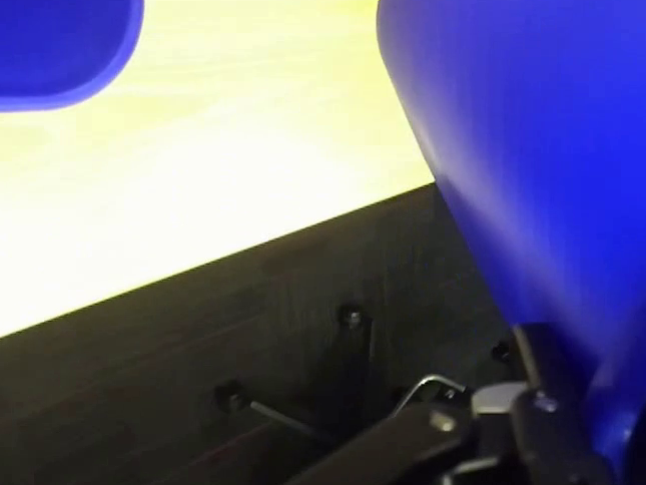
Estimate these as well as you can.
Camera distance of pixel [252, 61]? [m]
0.784 meters
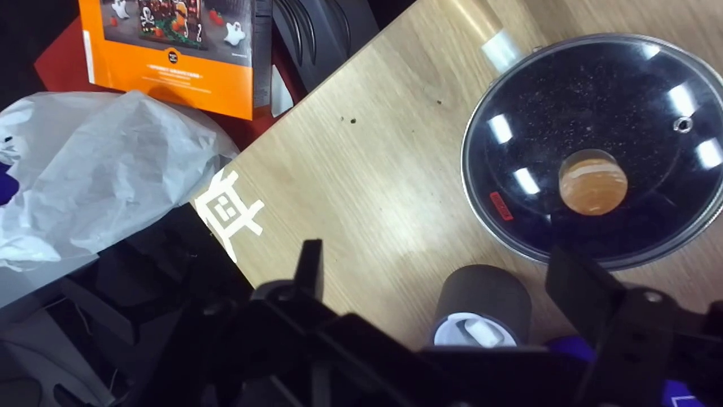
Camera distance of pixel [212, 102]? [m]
0.661 meters
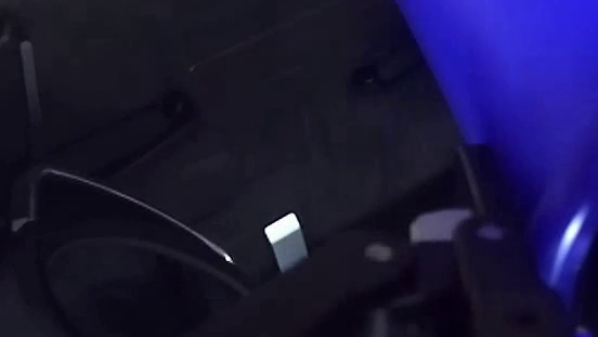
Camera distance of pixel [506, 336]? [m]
0.094 meters
